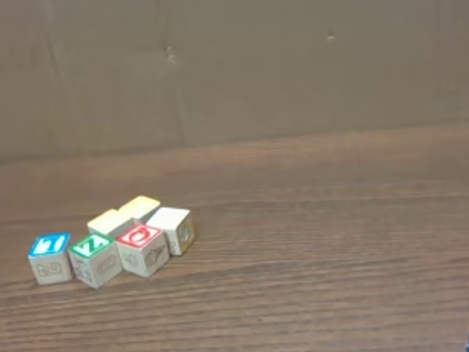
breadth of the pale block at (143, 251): 1.6 inches.
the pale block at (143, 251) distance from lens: 16.0 inches.
